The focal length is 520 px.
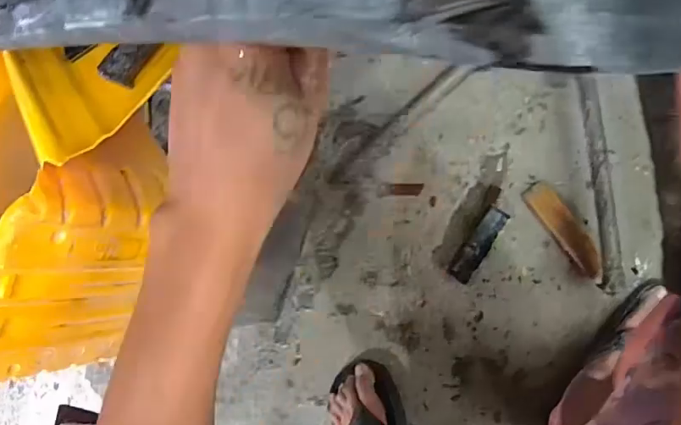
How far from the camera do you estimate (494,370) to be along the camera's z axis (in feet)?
2.283

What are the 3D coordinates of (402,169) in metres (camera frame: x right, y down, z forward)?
(0.094, -0.066, 0.787)

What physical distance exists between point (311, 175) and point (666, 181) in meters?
0.643

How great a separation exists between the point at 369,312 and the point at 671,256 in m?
0.583

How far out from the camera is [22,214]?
0.339 meters

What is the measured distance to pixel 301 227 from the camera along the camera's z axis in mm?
835

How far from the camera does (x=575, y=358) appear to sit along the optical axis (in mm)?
664

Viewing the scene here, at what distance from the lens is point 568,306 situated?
2.219 feet

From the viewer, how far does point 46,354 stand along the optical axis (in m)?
0.448

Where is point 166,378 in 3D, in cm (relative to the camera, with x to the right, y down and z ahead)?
(-8.4, 7.5, 22.6)

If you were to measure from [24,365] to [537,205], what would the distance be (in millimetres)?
668

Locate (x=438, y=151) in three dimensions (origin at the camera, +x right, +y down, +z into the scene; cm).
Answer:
(14.5, -9.3, 76.7)

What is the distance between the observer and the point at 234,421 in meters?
0.861

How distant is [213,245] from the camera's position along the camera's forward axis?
22.7cm

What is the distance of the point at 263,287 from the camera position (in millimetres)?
853
